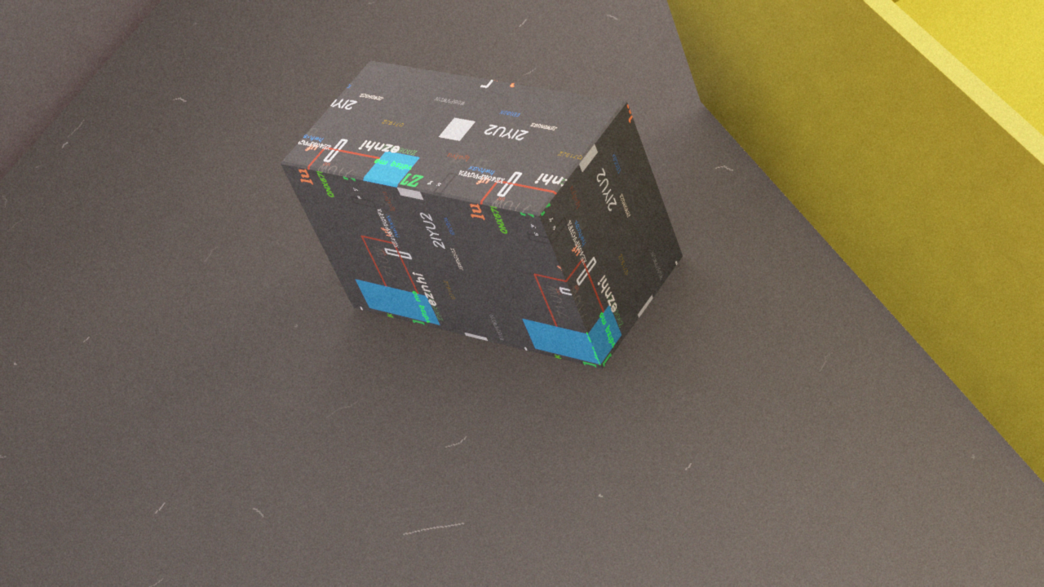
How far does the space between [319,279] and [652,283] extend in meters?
0.151

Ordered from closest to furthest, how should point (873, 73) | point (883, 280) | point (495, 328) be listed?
1. point (873, 73)
2. point (883, 280)
3. point (495, 328)

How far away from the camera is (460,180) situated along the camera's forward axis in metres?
0.793

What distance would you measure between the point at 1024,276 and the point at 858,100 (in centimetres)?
9.5

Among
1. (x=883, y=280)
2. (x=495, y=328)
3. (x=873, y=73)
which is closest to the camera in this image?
(x=873, y=73)

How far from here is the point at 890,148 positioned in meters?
0.689

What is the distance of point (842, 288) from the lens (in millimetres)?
809

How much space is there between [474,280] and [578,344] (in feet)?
0.149

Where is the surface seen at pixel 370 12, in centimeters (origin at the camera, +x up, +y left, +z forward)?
(13.1, 7.1, 103.9)

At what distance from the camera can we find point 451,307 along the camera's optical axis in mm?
844

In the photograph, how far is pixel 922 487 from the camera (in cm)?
73.1

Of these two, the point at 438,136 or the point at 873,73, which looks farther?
the point at 438,136

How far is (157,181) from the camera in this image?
3.260 ft

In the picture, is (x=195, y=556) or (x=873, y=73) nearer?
(x=873, y=73)

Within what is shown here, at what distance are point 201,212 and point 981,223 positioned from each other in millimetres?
425

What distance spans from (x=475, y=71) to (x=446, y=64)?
17mm

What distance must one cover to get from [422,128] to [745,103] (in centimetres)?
12.2

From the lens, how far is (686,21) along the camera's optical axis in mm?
862

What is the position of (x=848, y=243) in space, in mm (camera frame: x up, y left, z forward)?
(18, -117, 796)

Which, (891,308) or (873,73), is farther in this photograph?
(891,308)

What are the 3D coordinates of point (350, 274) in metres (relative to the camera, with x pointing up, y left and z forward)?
(0.007, 0.067, 0.868)

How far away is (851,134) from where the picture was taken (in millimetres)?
722

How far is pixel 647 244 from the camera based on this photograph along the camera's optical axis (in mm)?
826
